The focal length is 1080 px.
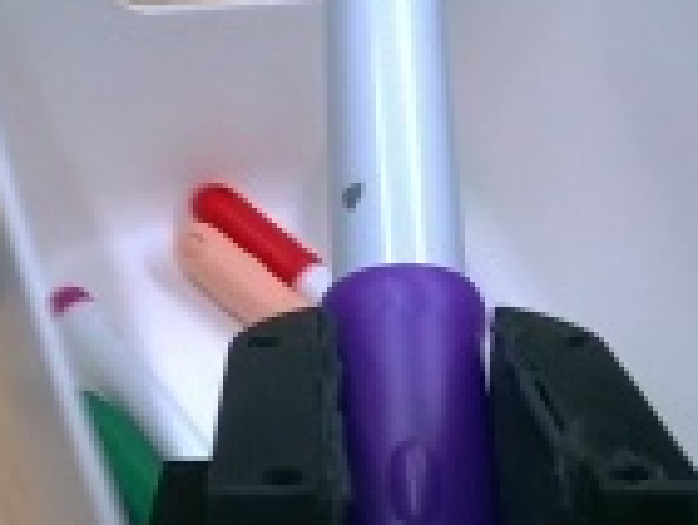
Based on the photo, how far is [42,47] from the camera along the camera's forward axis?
0.28 m

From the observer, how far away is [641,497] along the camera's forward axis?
0.238 ft

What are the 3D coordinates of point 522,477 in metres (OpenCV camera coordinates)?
(0.014, 0.018, 0.088)

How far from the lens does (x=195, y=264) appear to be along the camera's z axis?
329 mm

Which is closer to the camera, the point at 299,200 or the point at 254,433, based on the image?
the point at 254,433

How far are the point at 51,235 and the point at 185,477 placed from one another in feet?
0.81

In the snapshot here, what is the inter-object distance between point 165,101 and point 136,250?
0.169 feet

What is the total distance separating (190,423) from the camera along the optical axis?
30.4 cm

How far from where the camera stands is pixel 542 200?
0.34m

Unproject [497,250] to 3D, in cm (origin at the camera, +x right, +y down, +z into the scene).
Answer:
(4.9, -0.4, 35.6)

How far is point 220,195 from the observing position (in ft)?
1.12

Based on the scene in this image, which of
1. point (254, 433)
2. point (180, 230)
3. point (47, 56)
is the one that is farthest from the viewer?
point (180, 230)

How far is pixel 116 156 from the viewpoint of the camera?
1.064ft

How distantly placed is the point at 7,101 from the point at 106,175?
0.06 metres

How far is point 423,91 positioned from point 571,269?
0.21m

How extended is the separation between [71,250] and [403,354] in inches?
9.60

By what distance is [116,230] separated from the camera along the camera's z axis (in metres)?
0.34

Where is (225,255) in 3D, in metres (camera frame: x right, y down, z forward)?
(-0.038, -0.002, 0.328)

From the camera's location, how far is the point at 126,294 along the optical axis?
1.089 ft

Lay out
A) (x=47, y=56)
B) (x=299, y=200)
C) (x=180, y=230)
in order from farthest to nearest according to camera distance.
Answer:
(x=299, y=200), (x=180, y=230), (x=47, y=56)

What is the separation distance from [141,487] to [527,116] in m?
0.16

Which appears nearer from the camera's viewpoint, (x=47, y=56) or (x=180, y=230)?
(x=47, y=56)
